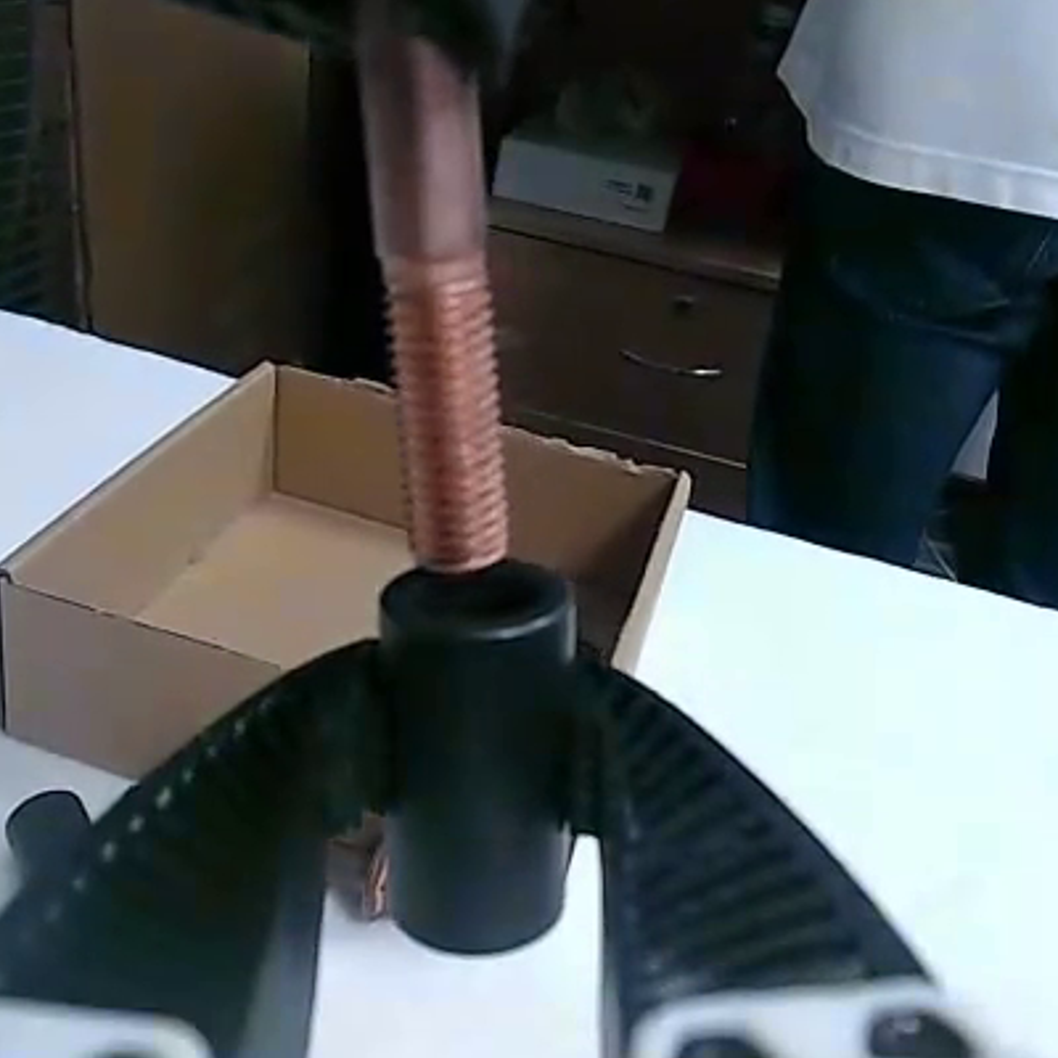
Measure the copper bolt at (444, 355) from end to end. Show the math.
Actual size ≈ 5.0 cm
Edges: (413, 36), (465, 568)
Apparent size = sqrt((465 - 413)^2 + (568 - 36)^2) = 535 px
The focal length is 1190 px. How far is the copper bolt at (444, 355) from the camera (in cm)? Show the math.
Distance = focal length * actual size / apparent size = 1190 * 5.0 / 535 = 11.1 cm
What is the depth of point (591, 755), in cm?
11.8
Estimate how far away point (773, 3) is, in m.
1.249
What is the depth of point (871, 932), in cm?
8.7
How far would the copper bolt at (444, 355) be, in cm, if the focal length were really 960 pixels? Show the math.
Distance = focal length * actual size / apparent size = 960 * 5.0 / 535 = 9.0 cm
